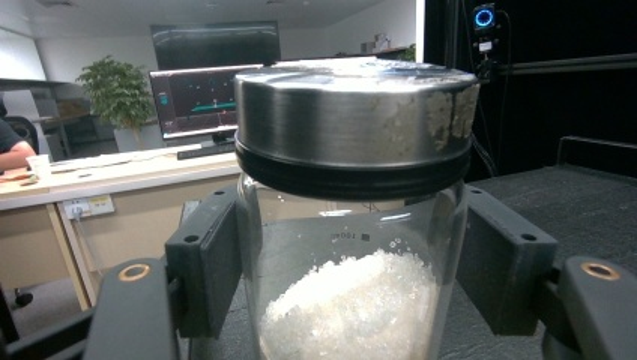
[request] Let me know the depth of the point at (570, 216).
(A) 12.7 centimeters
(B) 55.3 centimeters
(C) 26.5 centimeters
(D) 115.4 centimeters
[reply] C
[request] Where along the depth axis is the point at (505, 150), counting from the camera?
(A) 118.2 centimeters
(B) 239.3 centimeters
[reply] A
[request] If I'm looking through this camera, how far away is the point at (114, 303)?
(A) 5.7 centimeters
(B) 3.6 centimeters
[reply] A
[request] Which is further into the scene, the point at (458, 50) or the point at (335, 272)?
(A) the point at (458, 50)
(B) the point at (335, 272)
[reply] A
